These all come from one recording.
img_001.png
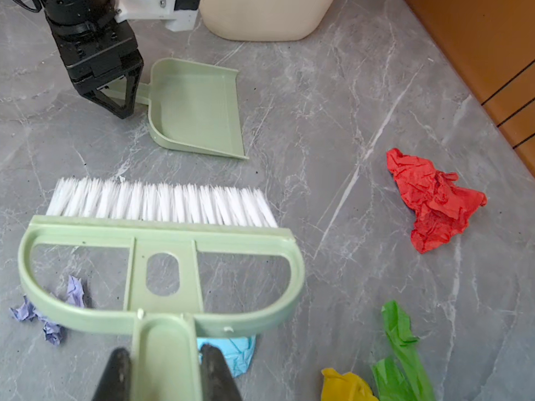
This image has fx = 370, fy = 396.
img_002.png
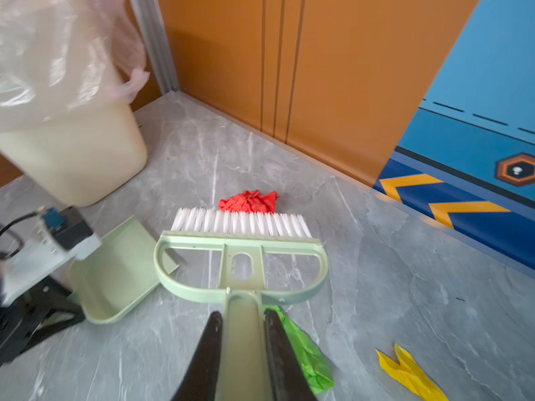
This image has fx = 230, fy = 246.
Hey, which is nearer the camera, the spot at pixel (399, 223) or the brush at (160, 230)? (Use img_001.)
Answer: the brush at (160, 230)
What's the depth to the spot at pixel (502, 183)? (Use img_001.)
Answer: 54.3 cm
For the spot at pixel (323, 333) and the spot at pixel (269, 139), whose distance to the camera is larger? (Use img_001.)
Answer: the spot at pixel (269, 139)
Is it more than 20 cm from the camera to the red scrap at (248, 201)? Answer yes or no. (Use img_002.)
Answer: yes
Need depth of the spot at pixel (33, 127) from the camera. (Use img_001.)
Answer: 34.4 cm
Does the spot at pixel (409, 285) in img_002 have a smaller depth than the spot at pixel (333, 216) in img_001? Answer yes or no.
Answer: yes
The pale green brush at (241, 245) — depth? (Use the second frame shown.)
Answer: 11.9 cm
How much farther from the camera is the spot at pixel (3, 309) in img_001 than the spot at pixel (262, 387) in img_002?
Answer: 19.7 cm
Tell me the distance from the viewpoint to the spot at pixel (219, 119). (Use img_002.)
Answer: 55.1 cm
